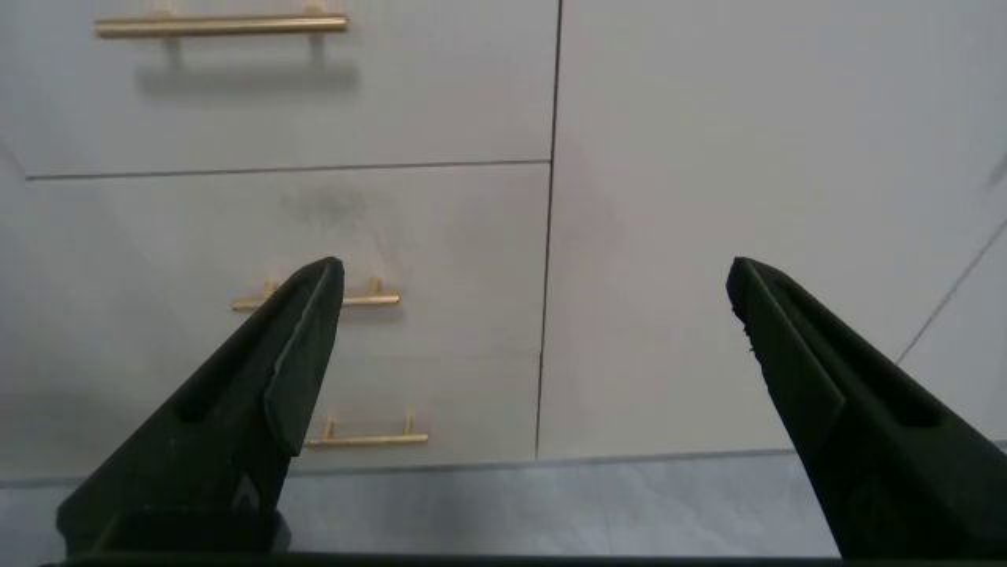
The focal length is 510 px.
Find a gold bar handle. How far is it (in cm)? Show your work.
Location: (159, 25)
Edges: (95, 27), (348, 22)
Size in the image = √((348 - 95)² + (27 - 22)²) = 253 px
Real size ≈ 14.1 cm
Depth = focal length × real size / size in the image = 510 × 14.1 / 253 = 28.4 cm
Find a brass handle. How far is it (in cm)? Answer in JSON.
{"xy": [411, 438], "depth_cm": 62.4}
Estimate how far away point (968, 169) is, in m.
0.415
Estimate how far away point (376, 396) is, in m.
0.592
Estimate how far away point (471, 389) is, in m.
0.594
